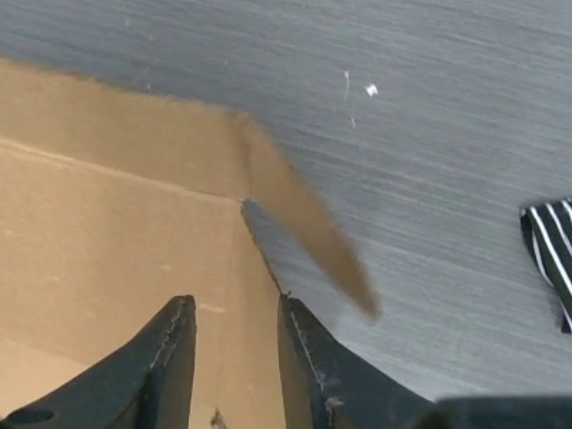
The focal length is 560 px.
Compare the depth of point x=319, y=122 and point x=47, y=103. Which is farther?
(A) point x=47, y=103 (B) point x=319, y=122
(B)
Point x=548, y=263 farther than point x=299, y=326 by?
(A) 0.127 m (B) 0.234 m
(B)
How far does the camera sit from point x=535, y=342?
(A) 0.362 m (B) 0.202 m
(A)
